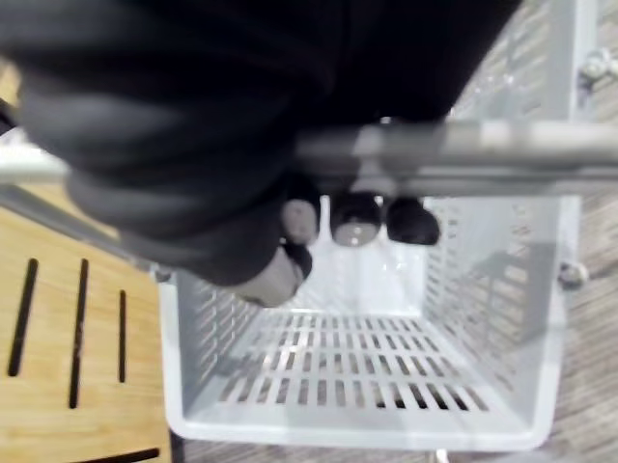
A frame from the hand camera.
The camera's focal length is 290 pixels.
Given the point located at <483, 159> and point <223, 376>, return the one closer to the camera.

the point located at <483, 159>

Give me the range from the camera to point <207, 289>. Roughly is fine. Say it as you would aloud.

ten inches

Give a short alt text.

A black robotic gripper reaching over an empty white slotted basket.

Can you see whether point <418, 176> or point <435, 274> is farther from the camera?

point <435, 274>

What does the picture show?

A blurry black ribbed gripper with pale-tipped fingers is held over an empty white plastic basket with slotted sides and base, with a metal bar crossing the view.

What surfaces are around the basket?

There is a light wooden surface with dark slots on the left and a greyish, streaked surface on the right.

